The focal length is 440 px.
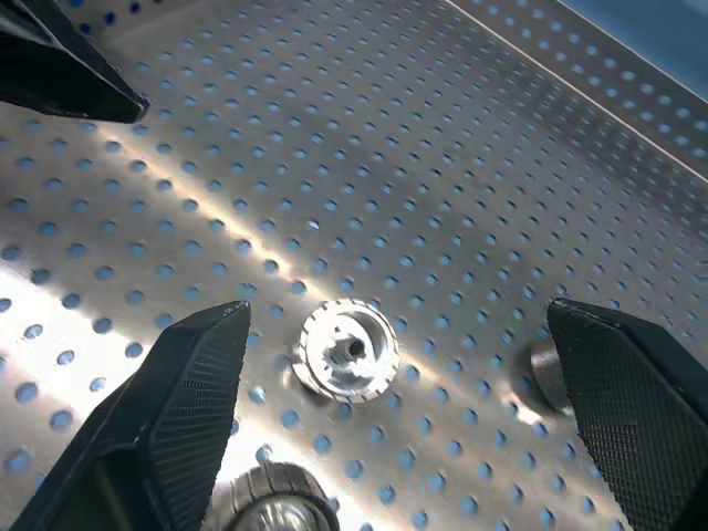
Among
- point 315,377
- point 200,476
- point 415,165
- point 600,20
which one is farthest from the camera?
point 600,20

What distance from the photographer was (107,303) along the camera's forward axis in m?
0.18

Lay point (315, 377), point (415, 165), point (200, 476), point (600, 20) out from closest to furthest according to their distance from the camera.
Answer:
point (200, 476), point (315, 377), point (415, 165), point (600, 20)

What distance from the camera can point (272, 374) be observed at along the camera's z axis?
188 mm

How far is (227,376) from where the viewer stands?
0.287ft

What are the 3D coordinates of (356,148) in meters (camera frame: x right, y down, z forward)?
(0.006, -0.071, 0.269)

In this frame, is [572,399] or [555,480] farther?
[555,480]

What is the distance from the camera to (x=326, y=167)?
25.4cm

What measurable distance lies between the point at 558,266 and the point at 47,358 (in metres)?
0.28

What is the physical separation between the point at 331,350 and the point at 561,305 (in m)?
0.11

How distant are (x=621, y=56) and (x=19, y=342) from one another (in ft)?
1.49

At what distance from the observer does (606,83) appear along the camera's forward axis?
37.1cm

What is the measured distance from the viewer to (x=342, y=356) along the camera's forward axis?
0.19 m

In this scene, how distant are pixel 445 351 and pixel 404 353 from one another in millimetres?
24

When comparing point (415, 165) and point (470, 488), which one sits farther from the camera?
point (415, 165)

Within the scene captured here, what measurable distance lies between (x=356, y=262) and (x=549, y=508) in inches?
5.85

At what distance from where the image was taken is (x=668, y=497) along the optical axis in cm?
6.4

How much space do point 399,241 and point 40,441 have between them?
0.603 feet

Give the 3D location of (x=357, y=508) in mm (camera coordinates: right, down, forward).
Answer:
(5, 100, 176)

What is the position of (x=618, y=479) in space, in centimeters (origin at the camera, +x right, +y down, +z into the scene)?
(4.8, 3.8, 7.6)

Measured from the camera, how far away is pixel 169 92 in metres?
0.24

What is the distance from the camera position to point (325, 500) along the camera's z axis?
0.16m

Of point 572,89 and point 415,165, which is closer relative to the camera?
point 415,165
